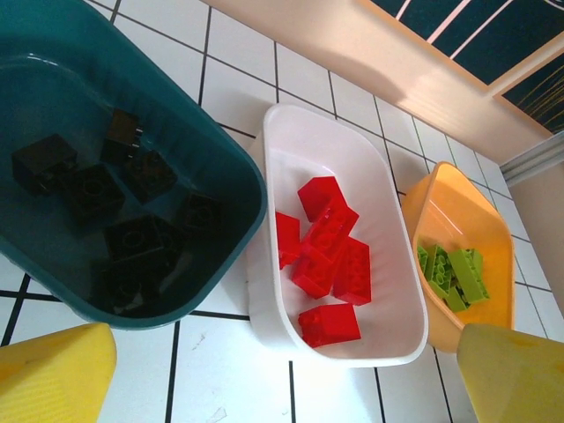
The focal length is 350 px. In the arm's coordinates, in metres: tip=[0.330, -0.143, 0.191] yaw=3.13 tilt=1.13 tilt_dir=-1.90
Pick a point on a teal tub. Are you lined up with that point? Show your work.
Teal tub: at (69, 68)
Spot straight below the gripper: (126, 395)
Error right in the picture ≈ -0.107 m
Error up in the picture ≈ 0.237 m
Picture right, in the arm's axes = (cos(yaw), sin(yaw)) = (cos(3.13), sin(3.13)) = (-1.000, 0.012)
Picture up, in the arm's axes = (-sin(yaw), cos(yaw)) = (-0.012, -1.000)
Move = error right * picture right + error up * picture up = -0.107 * (-1.000, 0.012) + 0.237 * (-0.012, -1.000) = (0.104, -0.238) m
Target = tip + move = (0.330, -0.143) + (0.104, -0.238) = (0.434, -0.381) m
Distance to move = sqrt(0.104^2 + (-0.238)^2) = 0.260 m
Lined up (within 0.02 m)? 0.260 >= 0.02, so no
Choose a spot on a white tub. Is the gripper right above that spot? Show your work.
White tub: at (300, 145)
Spot straight below the gripper: (126, 395)
Error right in the picture ≈ 0.122 m
Error up in the picture ≈ 0.256 m
Picture right, in the arm's axes = (cos(yaw), sin(yaw)) = (cos(3.13), sin(3.13)) = (-1.000, 0.012)
Picture up, in the arm's axes = (-sin(yaw), cos(yaw)) = (-0.012, -1.000)
Move = error right * picture right + error up * picture up = 0.122 * (-1.000, 0.012) + 0.256 * (-0.012, -1.000) = (-0.125, -0.255) m
Target = tip + move = (0.330, -0.143) + (-0.125, -0.255) = (0.205, -0.398) m
Distance to move = sqrt((-0.125)^2 + (-0.255)^2) = 0.284 m
Lined up (within 0.02 m)? 0.284 >= 0.02, so no
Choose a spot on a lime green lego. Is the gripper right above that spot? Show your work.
Lime green lego: at (467, 273)
Spot straight below the gripper: (126, 395)
Error right in the picture ≈ 0.347 m
Error up in the picture ≈ 0.146 m
Picture right, in the arm's axes = (cos(yaw), sin(yaw)) = (cos(3.13), sin(3.13)) = (-1.000, 0.012)
Picture up, in the arm's axes = (-sin(yaw), cos(yaw)) = (-0.012, -1.000)
Move = error right * picture right + error up * picture up = 0.347 * (-1.000, 0.012) + 0.146 * (-0.012, -1.000) = (-0.349, -0.142) m
Target = tip + move = (0.330, -0.143) + (-0.349, -0.142) = (-0.019, -0.285) m
Distance to move = sqrt((-0.349)^2 + (-0.142)^2) = 0.377 m
Lined up (within 0.02 m)? 0.377 >= 0.02, so no
